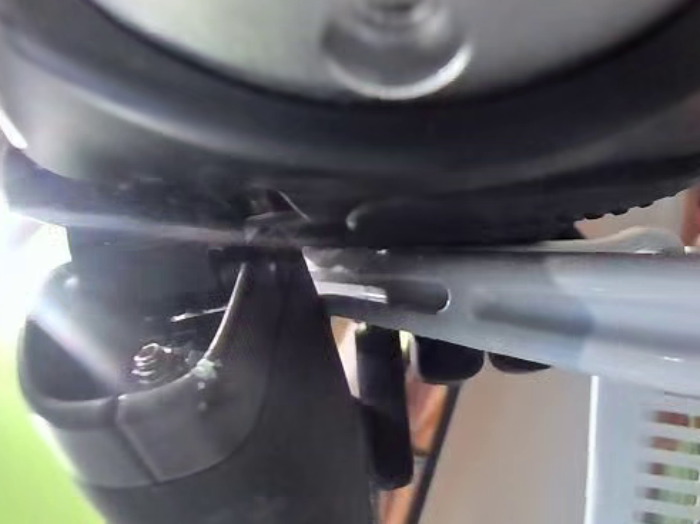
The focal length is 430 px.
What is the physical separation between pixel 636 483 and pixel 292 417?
0.24 metres

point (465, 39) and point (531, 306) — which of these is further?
point (531, 306)

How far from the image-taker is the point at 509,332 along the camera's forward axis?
7.3 cm

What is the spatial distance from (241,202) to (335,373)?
3.6 centimetres

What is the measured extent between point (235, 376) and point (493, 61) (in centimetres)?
4.9

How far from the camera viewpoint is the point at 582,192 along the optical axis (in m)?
0.06

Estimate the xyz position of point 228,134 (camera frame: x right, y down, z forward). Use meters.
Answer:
(-0.014, -0.015, 0.051)

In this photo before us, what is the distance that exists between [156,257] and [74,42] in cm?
2.9

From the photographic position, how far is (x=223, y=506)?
6.0 cm

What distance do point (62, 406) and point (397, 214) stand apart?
0.170 ft

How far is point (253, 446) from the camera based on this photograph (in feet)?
0.19

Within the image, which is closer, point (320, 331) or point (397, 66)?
point (397, 66)

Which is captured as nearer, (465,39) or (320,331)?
(465,39)

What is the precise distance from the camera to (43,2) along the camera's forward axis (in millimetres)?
45

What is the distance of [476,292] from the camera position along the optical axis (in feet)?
0.24

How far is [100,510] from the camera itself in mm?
58

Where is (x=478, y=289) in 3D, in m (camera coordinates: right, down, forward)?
(0.022, 0.005, 0.074)

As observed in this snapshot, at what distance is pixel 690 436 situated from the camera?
20.9 centimetres

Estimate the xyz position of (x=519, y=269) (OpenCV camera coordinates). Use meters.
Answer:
(0.028, 0.001, 0.070)

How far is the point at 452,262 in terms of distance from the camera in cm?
7.6

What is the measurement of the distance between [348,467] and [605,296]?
54mm
